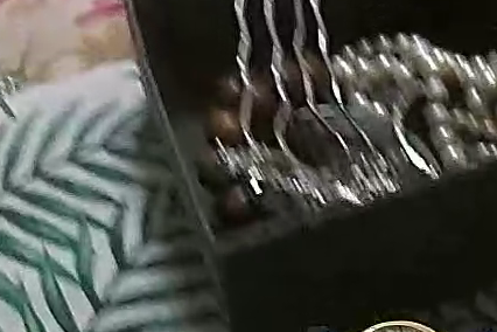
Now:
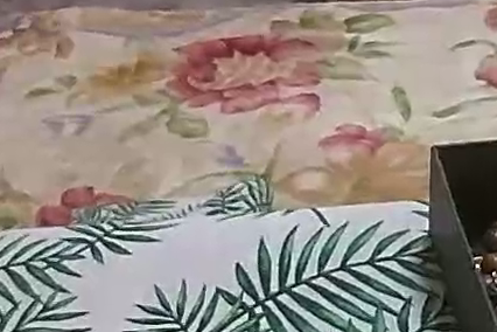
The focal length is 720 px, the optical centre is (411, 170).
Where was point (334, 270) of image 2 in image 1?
[22, 180]
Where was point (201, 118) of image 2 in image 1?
out of view
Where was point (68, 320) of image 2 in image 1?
out of view
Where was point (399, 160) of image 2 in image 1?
hidden
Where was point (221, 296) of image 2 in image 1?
out of view
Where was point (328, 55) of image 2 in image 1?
out of view
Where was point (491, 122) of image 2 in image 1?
out of view
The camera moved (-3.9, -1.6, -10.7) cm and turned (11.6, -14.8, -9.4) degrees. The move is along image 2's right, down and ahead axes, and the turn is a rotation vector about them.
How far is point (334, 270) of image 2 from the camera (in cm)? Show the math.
Match in image 1: (22, 180)
Lens distortion: too large to triangulate
Depth by eye: about 36.0 cm
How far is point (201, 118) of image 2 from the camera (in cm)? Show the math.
Match in image 1: out of view, so can't triangulate
Depth by eye: about 105.6 cm
